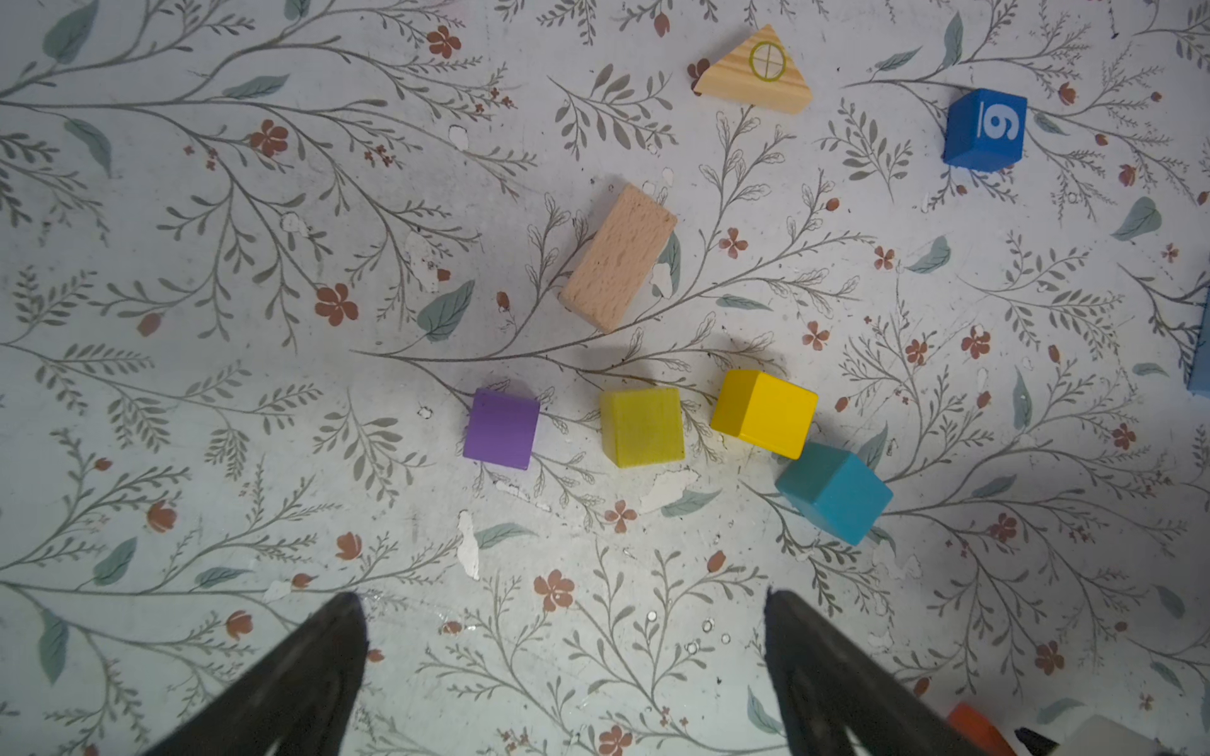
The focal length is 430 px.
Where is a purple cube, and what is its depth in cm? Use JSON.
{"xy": [501, 429], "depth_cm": 19.0}
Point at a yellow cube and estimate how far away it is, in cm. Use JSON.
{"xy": [763, 413], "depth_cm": 18.8}
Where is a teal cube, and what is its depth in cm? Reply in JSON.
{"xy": [835, 490], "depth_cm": 19.2}
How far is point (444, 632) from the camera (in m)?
0.203
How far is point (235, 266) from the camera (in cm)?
19.4
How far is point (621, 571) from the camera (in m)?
0.212
